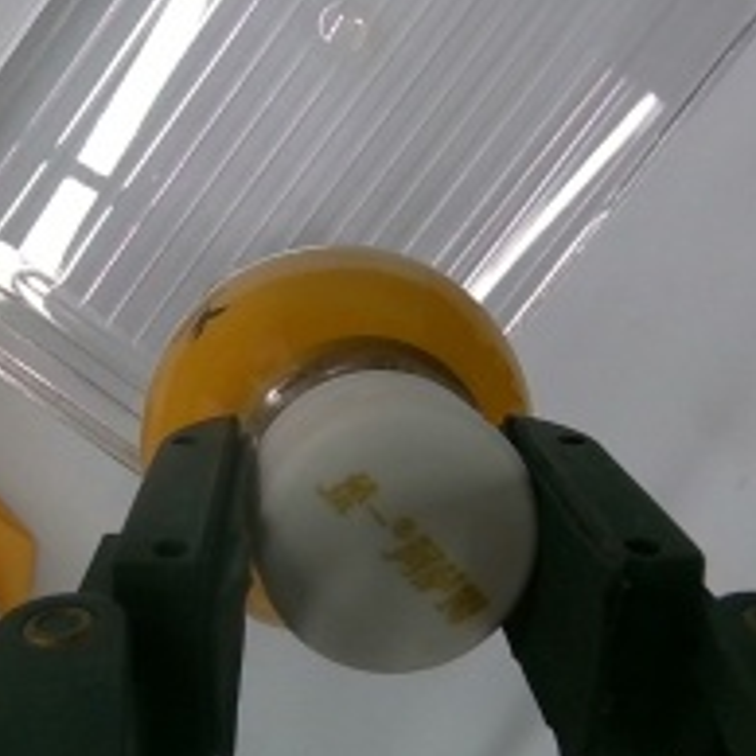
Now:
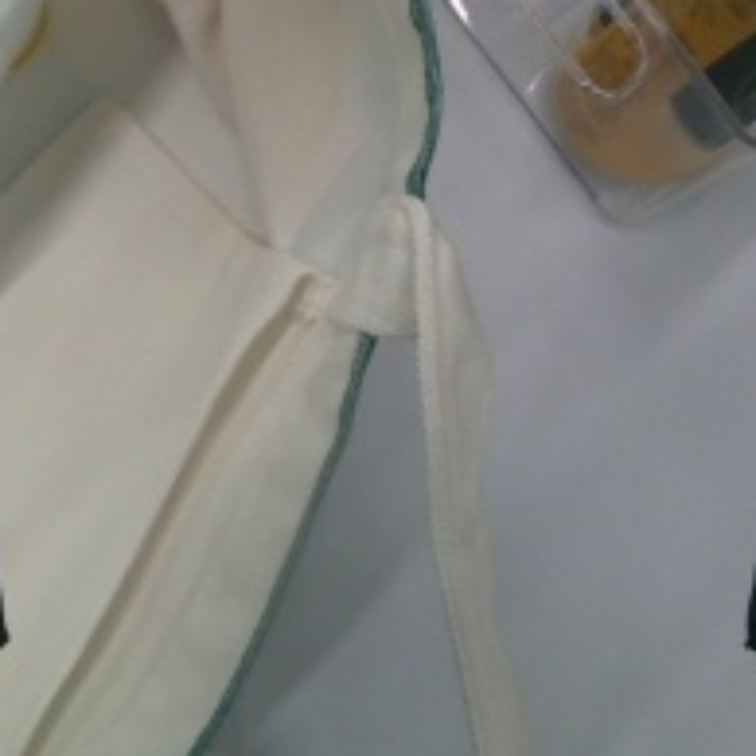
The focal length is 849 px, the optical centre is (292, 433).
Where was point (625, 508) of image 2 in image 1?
[356, 717]
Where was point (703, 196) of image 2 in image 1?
hidden
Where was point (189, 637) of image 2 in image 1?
out of view
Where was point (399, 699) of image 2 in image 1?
out of view
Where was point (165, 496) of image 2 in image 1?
out of view
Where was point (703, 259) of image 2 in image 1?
hidden
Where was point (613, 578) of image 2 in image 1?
out of view
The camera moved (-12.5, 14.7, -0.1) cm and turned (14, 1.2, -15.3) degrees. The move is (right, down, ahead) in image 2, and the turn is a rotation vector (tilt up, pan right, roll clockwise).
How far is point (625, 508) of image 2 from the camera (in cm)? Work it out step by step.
Same point in image 1: (356, 717)
Lens distortion: small
With the camera's turn undone = (356, 717) rotated by (-14, -1.2, 15.3) degrees = (228, 977)
Shift in y = 977 − 508 = 469 px
Pixels from centre = 977 − 433 = 544 px
Depth = (focal length × move down − pixels from centre × move ahead) / shift = (849 × 14.7 − 544 × (-0.1)) / 469 = (12480.3 − (-54.4)) / 469 = 12534.7 / 469 = 26.7 cm
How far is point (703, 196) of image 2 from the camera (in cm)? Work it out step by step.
Same point in image 1: hidden, so can't triangulate
Estimated depth ≈ 27.1 cm
